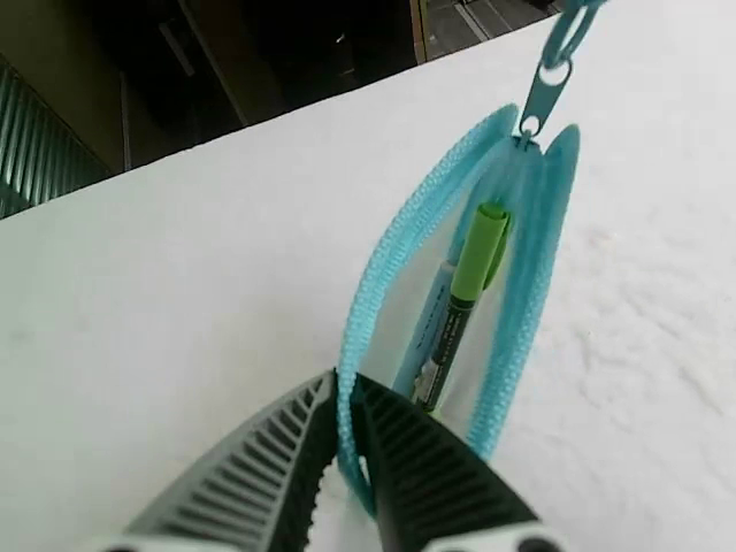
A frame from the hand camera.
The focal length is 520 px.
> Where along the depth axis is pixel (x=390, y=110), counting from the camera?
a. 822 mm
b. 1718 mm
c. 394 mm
c
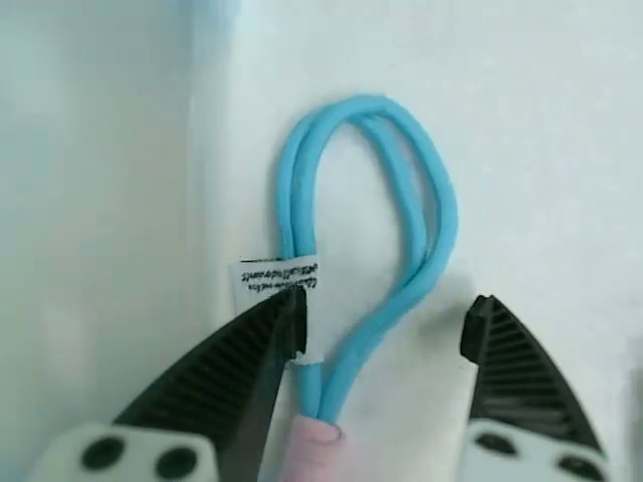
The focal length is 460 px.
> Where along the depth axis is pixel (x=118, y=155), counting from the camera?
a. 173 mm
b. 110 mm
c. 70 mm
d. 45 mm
a
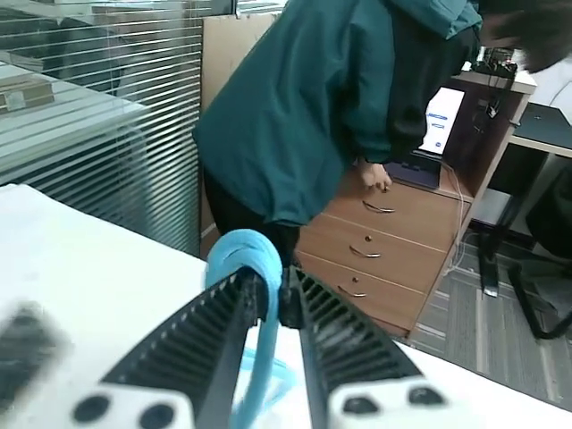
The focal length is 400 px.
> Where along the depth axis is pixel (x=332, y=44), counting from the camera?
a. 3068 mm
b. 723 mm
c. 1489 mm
b
